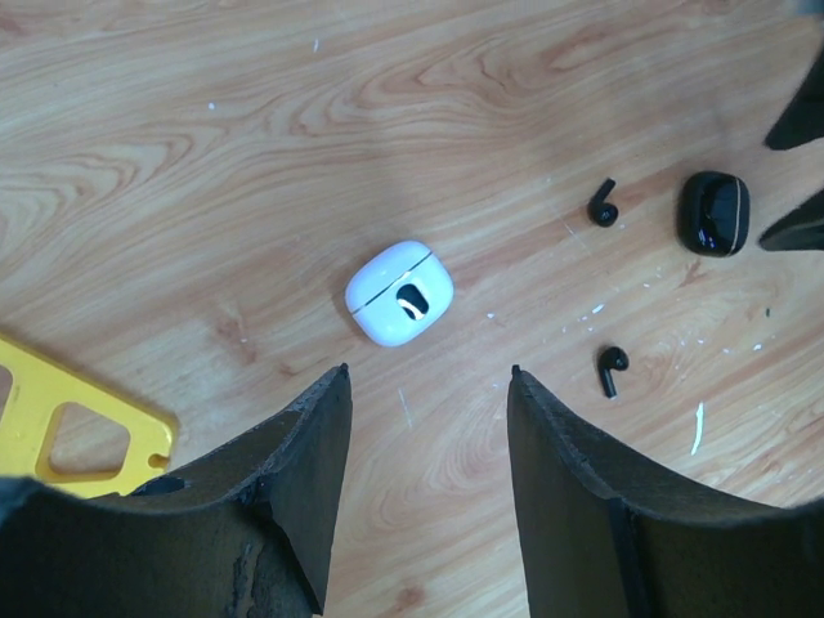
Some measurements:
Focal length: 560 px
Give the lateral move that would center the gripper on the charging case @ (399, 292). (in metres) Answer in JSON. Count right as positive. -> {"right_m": -0.017}
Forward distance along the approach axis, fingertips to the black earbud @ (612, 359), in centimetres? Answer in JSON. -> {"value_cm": 10.9}
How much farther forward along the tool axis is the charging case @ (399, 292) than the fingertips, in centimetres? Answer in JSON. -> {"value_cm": 10.5}
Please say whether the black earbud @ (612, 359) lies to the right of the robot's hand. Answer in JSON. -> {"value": true}
